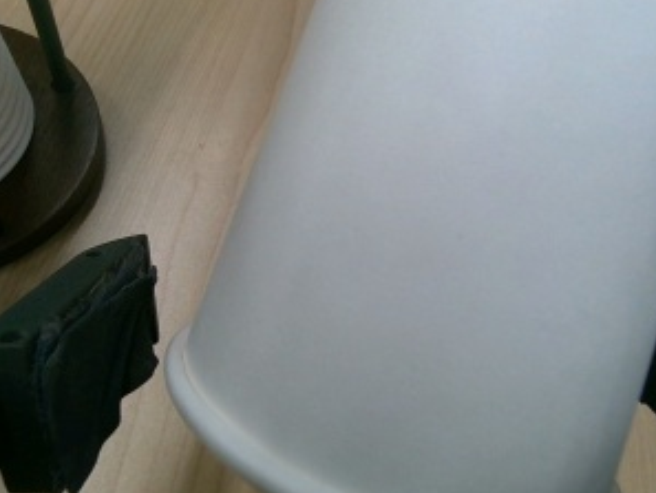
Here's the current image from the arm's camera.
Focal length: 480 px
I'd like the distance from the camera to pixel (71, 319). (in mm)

I'd say 62 mm.

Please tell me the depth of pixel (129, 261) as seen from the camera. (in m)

Estimated at 0.078 m.

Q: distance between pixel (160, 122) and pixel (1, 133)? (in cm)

That's roughly 6.0 cm.

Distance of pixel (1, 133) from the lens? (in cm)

Approximately 15.3 cm.

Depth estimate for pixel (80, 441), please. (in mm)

That's 63 mm.

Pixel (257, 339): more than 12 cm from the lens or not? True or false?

false

